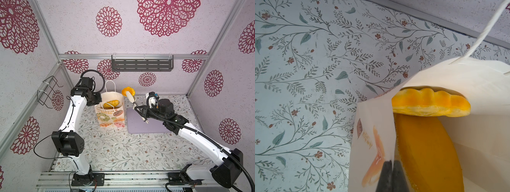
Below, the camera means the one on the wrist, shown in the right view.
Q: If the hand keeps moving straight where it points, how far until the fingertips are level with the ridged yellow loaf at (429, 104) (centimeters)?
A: 7.7
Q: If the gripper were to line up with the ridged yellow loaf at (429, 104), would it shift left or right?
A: right
